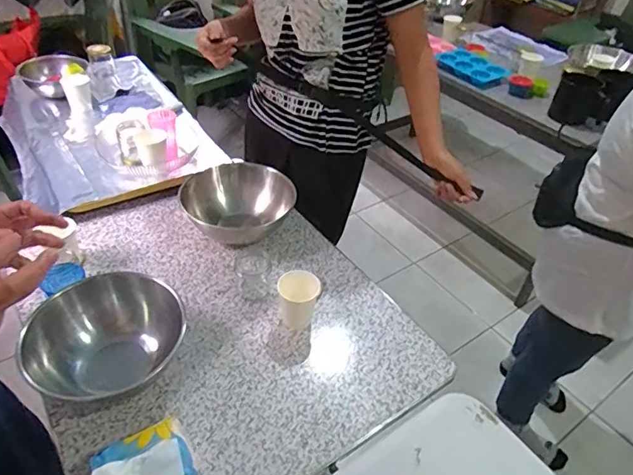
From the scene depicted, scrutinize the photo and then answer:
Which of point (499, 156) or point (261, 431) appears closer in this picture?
point (261, 431)

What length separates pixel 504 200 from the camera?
2.307m

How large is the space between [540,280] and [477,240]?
2.824 ft

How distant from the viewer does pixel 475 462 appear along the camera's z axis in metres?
0.648

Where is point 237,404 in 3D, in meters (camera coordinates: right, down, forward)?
(-0.122, 0.257, 0.739)

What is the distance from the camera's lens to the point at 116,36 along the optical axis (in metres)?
2.252

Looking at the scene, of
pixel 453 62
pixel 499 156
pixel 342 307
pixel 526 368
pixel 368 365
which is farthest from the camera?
pixel 499 156

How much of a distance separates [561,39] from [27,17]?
228.9 centimetres

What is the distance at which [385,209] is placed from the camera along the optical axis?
2.145 m

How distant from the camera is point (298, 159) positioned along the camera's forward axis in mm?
1102

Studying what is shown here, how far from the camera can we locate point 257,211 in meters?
1.056

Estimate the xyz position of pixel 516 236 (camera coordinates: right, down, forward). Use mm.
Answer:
(883, -5, 2115)

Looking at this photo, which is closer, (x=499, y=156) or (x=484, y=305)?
(x=484, y=305)

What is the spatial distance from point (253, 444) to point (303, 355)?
0.552 feet

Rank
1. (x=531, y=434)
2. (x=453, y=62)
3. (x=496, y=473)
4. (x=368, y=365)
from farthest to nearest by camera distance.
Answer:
(x=453, y=62) > (x=531, y=434) > (x=368, y=365) > (x=496, y=473)

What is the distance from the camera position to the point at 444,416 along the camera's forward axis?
0.691 meters

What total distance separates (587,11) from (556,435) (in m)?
2.098

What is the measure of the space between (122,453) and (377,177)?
1.910 meters

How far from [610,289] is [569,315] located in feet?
0.398

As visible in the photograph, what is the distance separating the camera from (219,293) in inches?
35.29

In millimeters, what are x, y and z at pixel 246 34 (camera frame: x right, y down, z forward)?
(-157, -456, 1061)

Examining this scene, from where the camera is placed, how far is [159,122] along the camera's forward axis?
109.3 centimetres

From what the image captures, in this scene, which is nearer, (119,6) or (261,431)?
(261,431)
